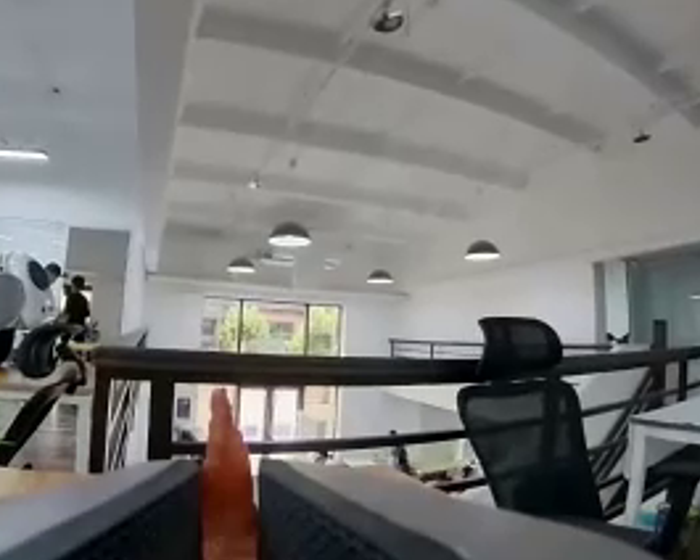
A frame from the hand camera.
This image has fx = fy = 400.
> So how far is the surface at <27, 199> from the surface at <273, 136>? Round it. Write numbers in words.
three hundred forty-seven centimetres
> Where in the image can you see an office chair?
<537, 431>
